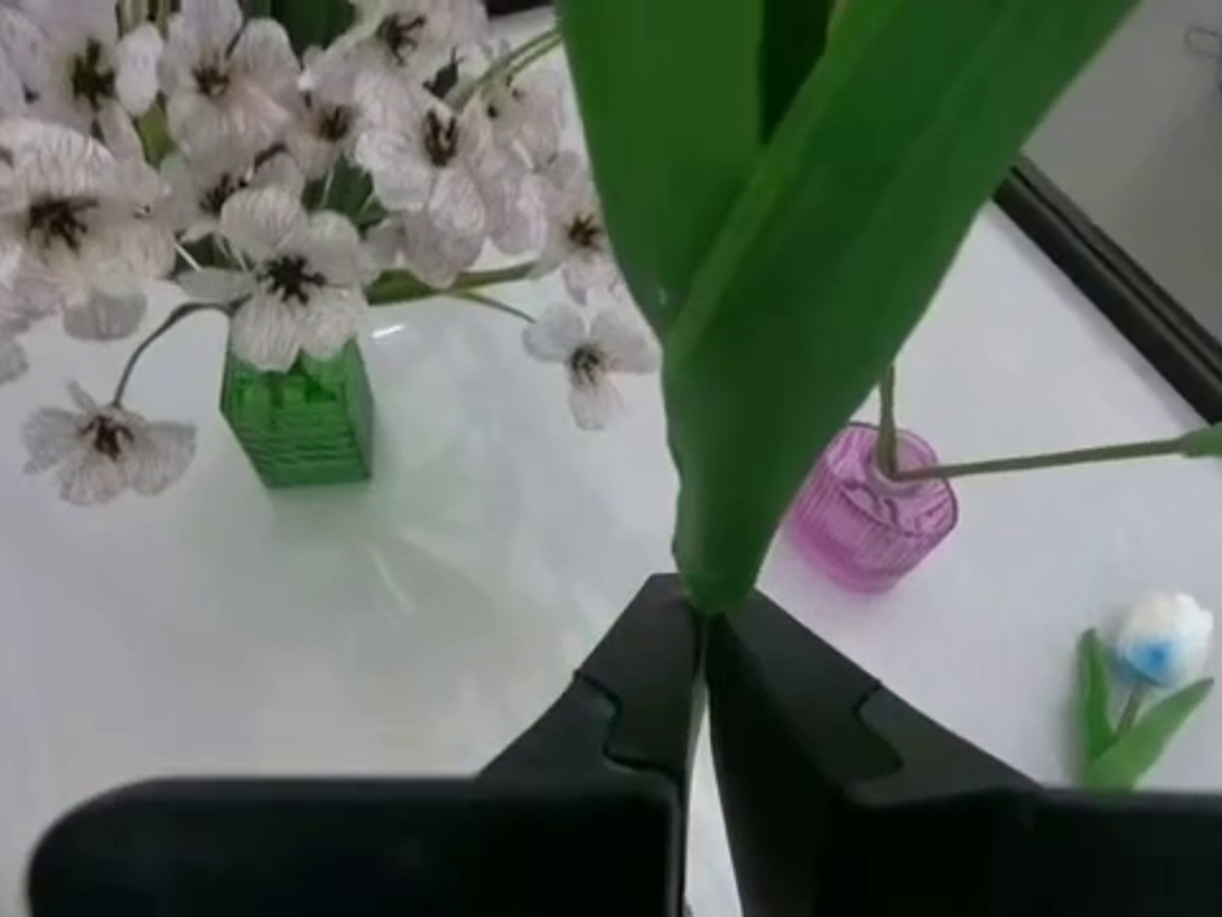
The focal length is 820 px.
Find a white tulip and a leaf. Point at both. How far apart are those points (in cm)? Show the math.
White tulip: at (1164, 635), depth ≈ 37.2 cm
Leaf: at (1129, 760), depth ≈ 34.8 cm
Offset across the image ≈ 5.7 cm
Depth offset = 37.2 - 34.8 = 2.4 cm
Straight-line distance = √(offset across the image² + depth offset²) = √(5.7² + 2.4²) = 6.2 cm
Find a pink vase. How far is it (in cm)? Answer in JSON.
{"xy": [869, 523], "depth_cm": 35.5}
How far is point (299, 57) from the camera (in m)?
0.16
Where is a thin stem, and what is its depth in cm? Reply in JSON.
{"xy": [1164, 447], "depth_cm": 25.1}
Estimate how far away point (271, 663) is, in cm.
35.4
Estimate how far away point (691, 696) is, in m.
0.07
